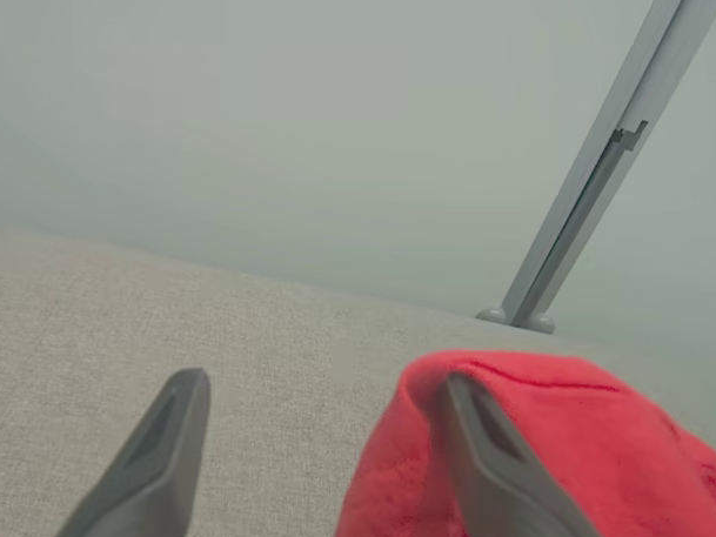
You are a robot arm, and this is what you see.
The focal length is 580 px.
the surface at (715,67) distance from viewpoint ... 66.1cm
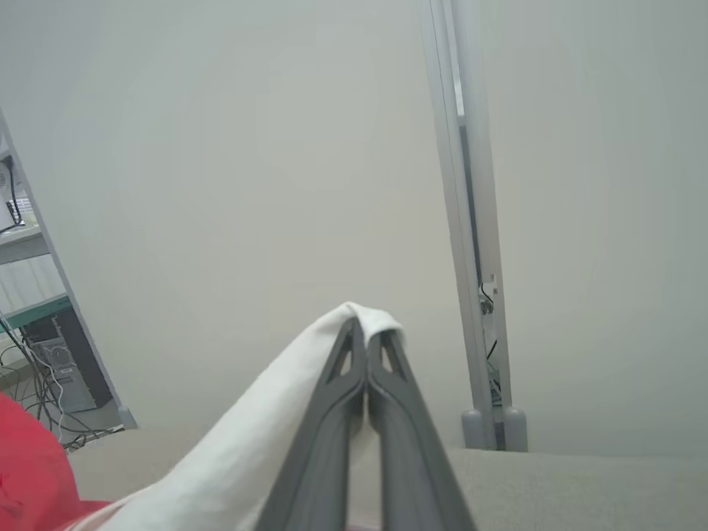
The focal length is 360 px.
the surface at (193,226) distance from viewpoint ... 77.5cm
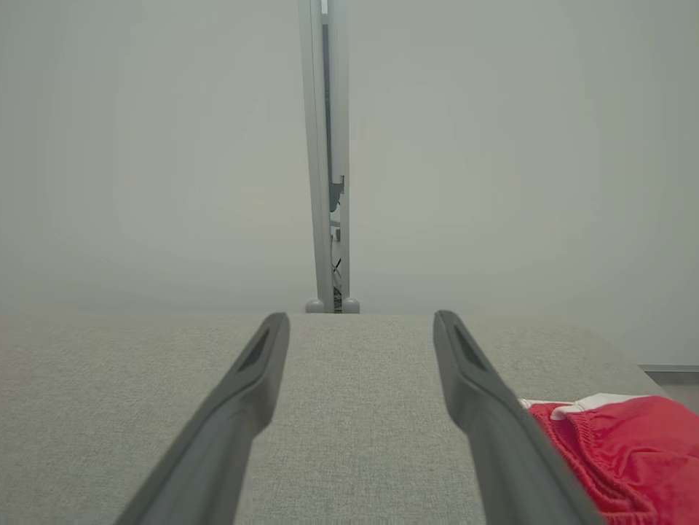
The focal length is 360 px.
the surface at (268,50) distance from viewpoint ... 61.8cm
